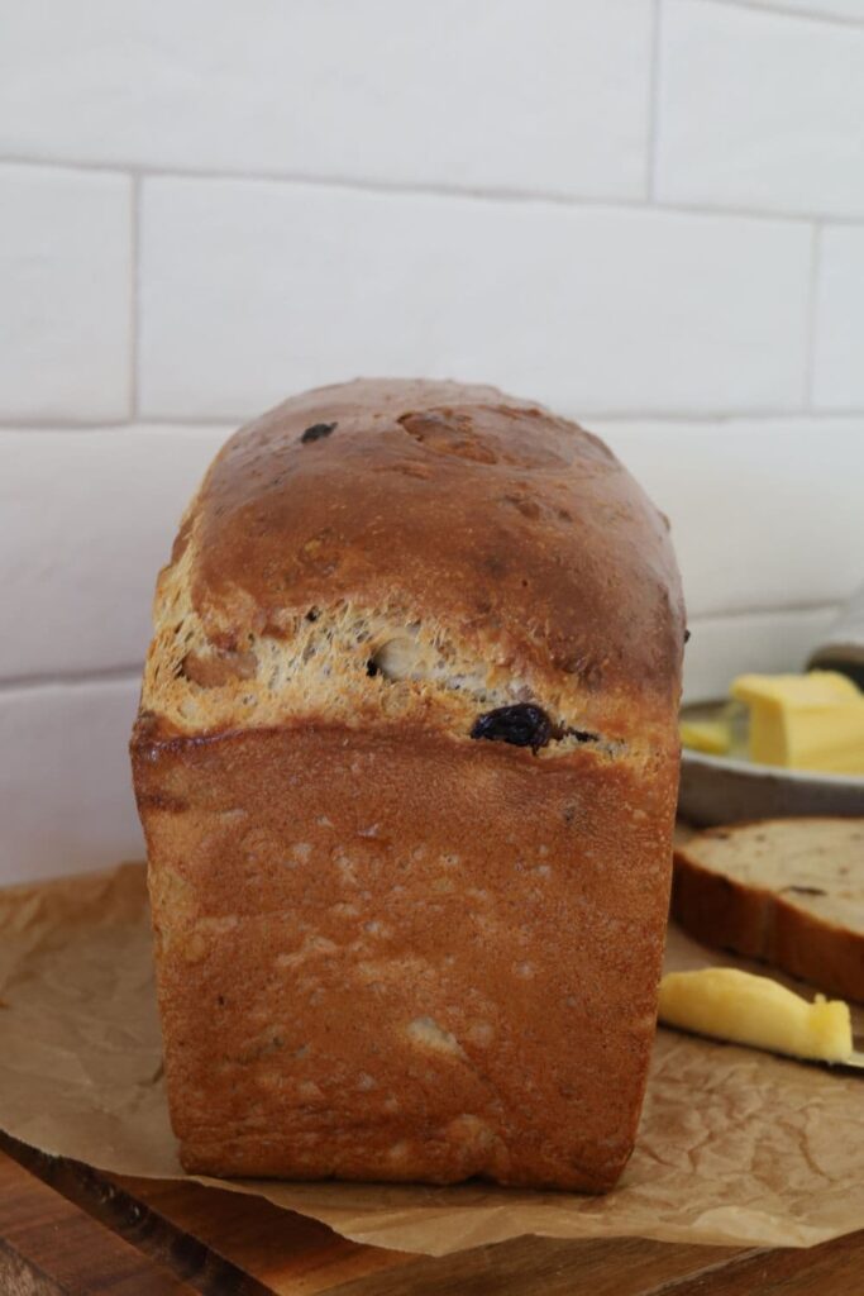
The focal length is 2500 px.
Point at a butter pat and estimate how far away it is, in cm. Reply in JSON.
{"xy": [755, 1014], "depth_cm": 57.3}
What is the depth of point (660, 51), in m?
0.75
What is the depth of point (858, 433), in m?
0.84
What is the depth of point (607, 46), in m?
0.74
